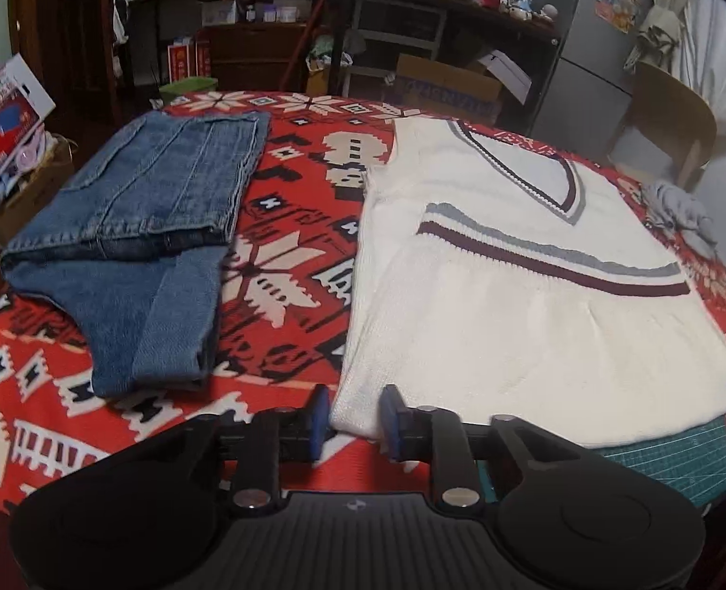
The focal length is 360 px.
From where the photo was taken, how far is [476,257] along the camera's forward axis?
0.246 metres

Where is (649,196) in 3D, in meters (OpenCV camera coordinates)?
(0.476, -0.171, 0.432)

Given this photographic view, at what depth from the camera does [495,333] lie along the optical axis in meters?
0.203

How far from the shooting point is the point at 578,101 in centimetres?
126.9

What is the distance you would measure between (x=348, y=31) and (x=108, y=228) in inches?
68.37

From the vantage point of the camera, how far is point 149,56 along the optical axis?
1528 mm

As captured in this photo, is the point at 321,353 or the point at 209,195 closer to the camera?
the point at 321,353

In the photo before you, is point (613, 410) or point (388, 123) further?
point (388, 123)

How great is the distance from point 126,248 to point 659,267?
519mm

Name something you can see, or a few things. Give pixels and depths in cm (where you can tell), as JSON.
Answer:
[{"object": "green cutting mat", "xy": [682, 460]}, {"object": "tabletop", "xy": [285, 285], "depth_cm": 21.8}]

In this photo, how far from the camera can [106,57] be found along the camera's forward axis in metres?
1.117

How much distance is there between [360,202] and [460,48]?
5.594 feet

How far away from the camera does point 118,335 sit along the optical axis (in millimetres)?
145

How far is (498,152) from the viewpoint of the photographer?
0.406 m

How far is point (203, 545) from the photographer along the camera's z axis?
0.137ft

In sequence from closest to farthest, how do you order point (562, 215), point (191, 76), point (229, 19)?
1. point (562, 215)
2. point (229, 19)
3. point (191, 76)

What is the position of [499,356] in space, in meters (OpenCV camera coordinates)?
(0.079, 0.035, 0.193)

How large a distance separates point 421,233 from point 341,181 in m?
0.099
